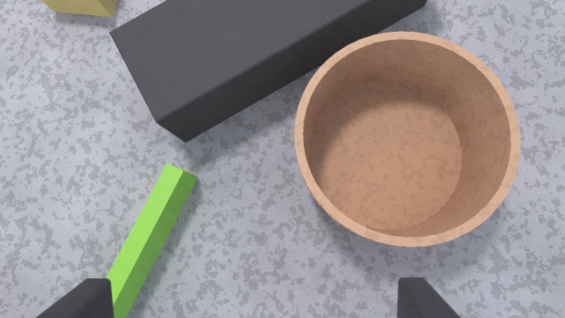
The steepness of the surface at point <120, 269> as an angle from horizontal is 0°.
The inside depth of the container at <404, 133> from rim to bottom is 1.7 inches.
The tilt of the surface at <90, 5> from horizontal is 90°.
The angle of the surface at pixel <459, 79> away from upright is 2°.
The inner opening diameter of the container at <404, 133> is 3.5 inches.
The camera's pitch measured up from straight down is 11°.
